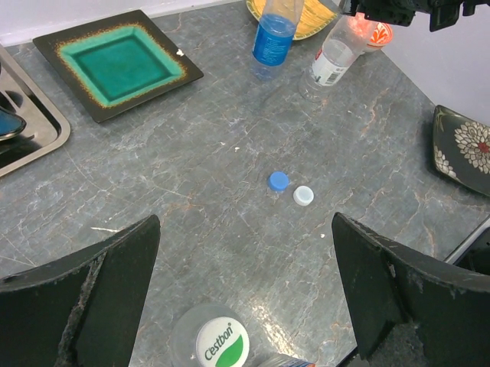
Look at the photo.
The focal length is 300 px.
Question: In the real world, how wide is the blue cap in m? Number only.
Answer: 0.033

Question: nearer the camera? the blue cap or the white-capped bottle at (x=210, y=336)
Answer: white-capped bottle

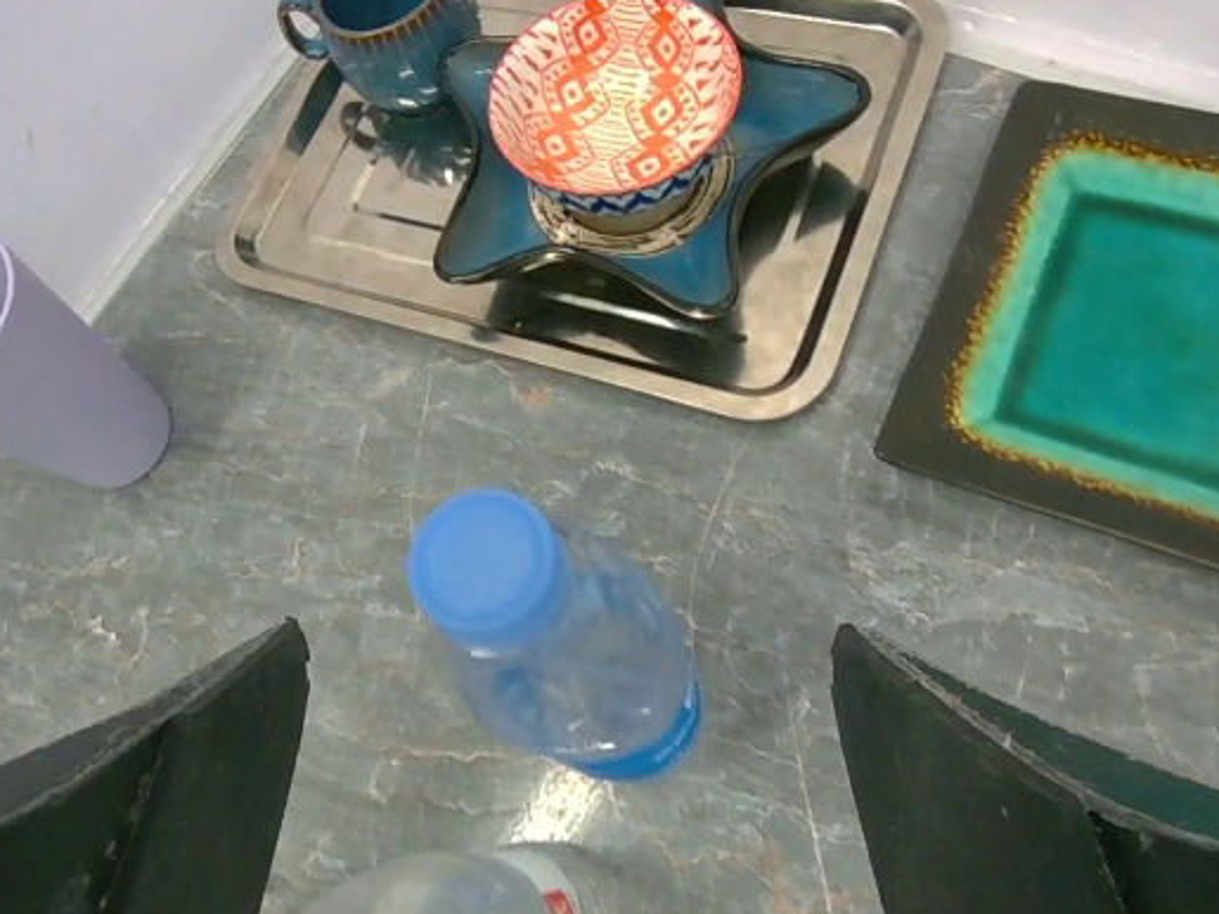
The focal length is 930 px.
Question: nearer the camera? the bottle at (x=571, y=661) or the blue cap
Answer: blue cap

